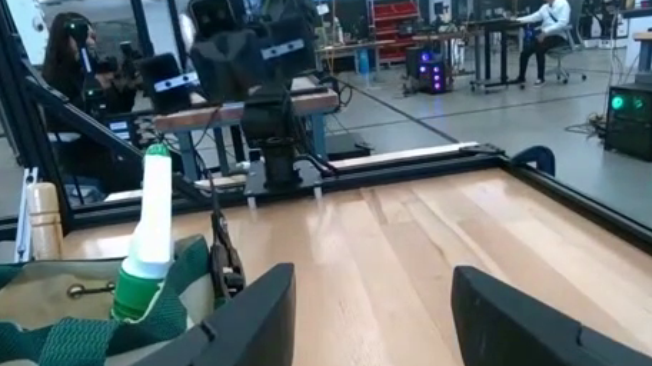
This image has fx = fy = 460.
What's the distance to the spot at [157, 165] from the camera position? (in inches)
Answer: 9.7
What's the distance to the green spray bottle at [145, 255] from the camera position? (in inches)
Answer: 8.8
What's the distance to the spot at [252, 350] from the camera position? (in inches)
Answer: 2.6
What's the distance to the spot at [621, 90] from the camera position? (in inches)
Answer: 128.0
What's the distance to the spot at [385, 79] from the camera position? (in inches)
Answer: 208.3
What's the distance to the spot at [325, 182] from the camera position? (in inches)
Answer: 29.8
